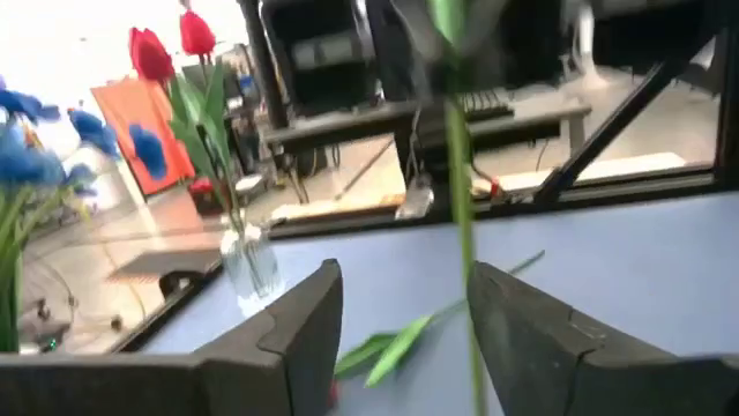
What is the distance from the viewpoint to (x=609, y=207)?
0.502 m

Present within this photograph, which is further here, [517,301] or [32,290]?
[32,290]

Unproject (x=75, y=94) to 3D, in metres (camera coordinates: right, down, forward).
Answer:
(-3.587, -1.416, 4.461)

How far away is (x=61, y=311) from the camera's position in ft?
8.919

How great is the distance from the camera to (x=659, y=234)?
1.379ft

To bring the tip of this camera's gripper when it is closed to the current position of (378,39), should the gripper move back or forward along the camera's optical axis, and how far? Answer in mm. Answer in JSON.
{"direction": "forward", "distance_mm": 46}

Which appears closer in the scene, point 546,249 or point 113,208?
point 546,249

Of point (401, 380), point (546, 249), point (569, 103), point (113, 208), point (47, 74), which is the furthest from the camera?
point (113, 208)

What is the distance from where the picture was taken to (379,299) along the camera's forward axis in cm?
43.6

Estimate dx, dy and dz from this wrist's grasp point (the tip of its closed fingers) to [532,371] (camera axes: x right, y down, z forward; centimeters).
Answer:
(2.1, 1.2, -3.8)

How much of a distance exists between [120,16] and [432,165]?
5.307 m

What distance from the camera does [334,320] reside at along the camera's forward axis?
90mm

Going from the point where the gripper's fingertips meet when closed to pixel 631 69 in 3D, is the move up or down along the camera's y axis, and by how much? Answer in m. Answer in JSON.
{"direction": "up", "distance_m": 0.079}

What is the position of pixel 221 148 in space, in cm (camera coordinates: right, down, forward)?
(-16.2, -6.7, 39.8)

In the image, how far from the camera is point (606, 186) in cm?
53.0

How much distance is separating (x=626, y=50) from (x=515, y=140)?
75.7cm

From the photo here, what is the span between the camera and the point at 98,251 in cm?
391.7

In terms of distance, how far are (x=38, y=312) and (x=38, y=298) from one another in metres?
0.160

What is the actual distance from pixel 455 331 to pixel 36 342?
3.126m

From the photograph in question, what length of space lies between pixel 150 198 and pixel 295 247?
228.16 inches

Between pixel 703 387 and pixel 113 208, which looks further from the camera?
pixel 113 208

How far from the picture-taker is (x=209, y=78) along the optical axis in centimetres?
38.4

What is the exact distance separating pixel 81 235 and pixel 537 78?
18.713ft

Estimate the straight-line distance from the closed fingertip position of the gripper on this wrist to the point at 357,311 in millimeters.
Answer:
330

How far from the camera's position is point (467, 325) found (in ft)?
1.185

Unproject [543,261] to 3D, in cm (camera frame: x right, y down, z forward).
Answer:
(19.5, 5.7, 42.5)

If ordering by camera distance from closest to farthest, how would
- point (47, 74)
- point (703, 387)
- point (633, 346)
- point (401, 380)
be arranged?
point (703, 387) → point (633, 346) → point (401, 380) → point (47, 74)
